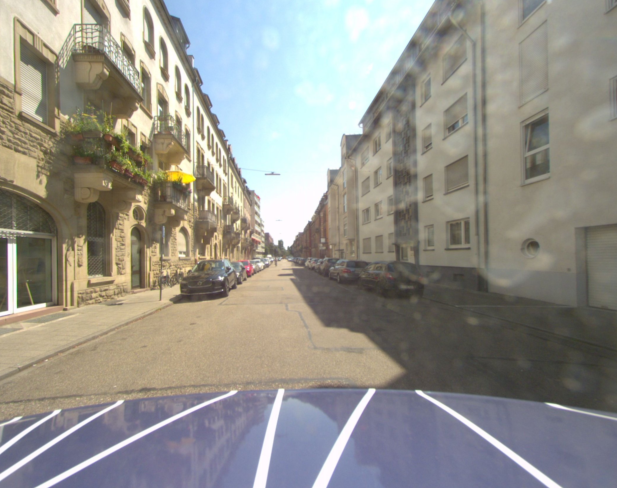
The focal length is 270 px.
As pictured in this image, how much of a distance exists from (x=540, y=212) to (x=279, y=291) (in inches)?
399

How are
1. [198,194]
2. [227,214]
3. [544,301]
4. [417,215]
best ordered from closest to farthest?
[544,301]
[417,215]
[198,194]
[227,214]

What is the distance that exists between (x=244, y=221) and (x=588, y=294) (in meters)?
44.6

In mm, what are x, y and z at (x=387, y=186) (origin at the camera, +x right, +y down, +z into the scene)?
(5841, -4338, 21394)

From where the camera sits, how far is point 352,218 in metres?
30.0

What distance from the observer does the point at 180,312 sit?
8.54 meters

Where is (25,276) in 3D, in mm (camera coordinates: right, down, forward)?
(-8277, 939, 6930)

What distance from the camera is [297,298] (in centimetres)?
1086

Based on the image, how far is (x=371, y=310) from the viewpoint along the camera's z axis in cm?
863

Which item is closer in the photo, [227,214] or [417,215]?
[417,215]

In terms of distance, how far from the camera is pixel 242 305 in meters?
9.41

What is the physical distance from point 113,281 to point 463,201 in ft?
50.2

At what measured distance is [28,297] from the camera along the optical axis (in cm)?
736

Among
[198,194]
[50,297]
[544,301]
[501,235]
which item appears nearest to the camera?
[50,297]

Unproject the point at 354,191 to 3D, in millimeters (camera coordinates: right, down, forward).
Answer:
(4673, -5621, 30128)

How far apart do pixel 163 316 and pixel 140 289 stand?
5455mm

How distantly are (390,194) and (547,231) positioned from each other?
1219cm

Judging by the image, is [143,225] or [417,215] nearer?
[143,225]

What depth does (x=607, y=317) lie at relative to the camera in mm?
7866

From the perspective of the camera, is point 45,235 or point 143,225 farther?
point 143,225

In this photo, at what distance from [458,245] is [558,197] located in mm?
5469

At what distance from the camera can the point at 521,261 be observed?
33.6ft

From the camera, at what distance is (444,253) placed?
14.5 meters
